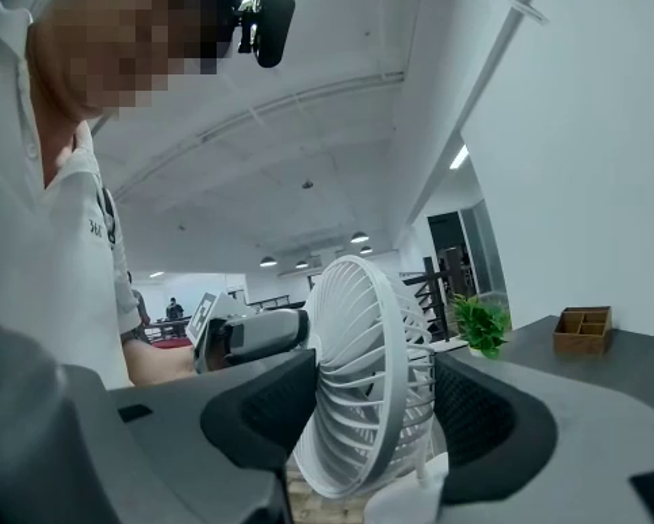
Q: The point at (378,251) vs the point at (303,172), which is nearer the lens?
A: the point at (303,172)
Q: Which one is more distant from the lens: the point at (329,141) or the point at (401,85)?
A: the point at (329,141)
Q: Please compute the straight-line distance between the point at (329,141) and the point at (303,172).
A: ~3.2 feet
